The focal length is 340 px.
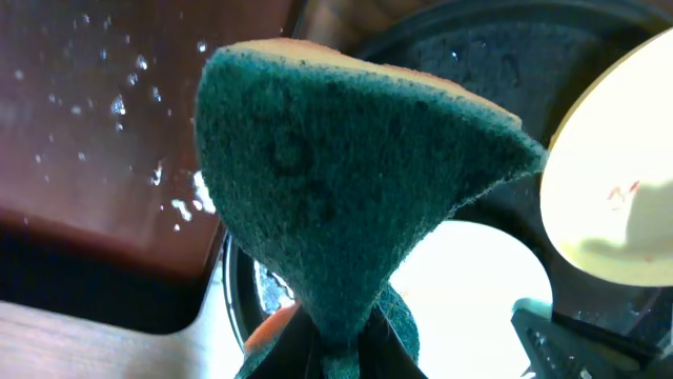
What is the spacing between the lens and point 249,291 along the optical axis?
0.233 meters

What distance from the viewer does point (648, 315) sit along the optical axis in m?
0.292

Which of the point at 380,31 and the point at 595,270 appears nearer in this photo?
the point at 380,31

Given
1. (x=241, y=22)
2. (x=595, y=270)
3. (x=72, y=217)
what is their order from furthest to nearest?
(x=595, y=270) → (x=72, y=217) → (x=241, y=22)

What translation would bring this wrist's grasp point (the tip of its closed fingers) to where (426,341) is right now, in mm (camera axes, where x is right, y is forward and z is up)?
(70, 171, -85)

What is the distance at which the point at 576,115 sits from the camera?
19.1cm

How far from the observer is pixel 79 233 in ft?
0.710

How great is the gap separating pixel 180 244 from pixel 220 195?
0.178 meters

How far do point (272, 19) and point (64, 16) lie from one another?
0.106m

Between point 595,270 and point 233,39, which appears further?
point 595,270

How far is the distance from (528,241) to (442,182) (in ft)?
0.746

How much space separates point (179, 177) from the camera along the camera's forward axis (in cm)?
21.0

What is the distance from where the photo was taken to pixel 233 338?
10.27 inches

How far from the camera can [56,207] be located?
0.209 metres

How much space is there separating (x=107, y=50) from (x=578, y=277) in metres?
0.356

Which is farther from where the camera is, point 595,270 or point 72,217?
point 595,270

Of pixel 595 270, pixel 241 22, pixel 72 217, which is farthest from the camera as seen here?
pixel 595 270

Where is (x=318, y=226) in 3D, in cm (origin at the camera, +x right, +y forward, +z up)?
(-0.4, 6.5, -0.7)

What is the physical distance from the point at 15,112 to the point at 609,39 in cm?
34.2

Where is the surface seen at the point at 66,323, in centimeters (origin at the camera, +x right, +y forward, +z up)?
(-19.5, 24.2, -9.6)

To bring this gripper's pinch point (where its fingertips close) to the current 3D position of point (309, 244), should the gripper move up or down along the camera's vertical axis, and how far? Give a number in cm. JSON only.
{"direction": "up", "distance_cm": 2.3}

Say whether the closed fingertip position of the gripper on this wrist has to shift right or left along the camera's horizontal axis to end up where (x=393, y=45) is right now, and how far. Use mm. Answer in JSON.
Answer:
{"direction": "right", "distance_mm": 32}

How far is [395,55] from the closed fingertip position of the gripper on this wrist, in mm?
149

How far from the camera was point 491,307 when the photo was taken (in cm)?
25.7

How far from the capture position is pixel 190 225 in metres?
0.222

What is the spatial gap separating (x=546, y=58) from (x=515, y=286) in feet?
0.518

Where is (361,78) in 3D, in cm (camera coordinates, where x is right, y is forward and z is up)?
(0.4, 5.7, 1.9)
